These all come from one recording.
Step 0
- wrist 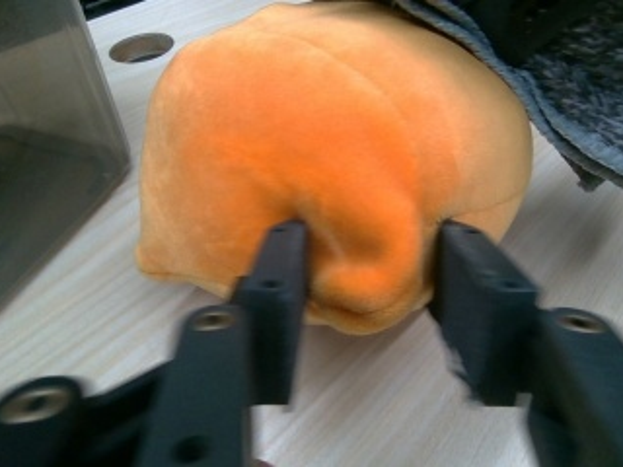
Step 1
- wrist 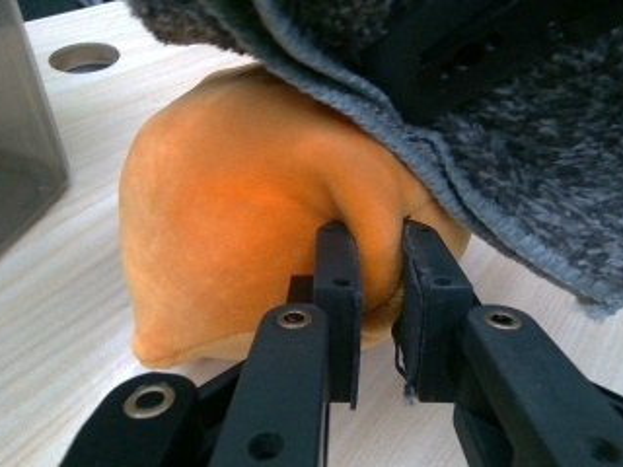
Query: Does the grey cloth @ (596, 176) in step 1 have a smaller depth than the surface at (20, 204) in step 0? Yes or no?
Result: Yes
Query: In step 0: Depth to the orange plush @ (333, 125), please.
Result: Around 10.9 centimeters
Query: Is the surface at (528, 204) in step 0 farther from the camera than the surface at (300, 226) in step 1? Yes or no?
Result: Yes
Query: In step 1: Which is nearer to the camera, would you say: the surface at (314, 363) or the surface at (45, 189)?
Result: The surface at (314, 363)
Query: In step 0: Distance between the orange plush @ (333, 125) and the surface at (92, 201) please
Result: Around 16.2 centimeters
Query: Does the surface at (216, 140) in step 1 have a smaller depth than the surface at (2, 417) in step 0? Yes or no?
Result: No
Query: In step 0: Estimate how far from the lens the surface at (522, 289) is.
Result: Around 7.0 centimeters
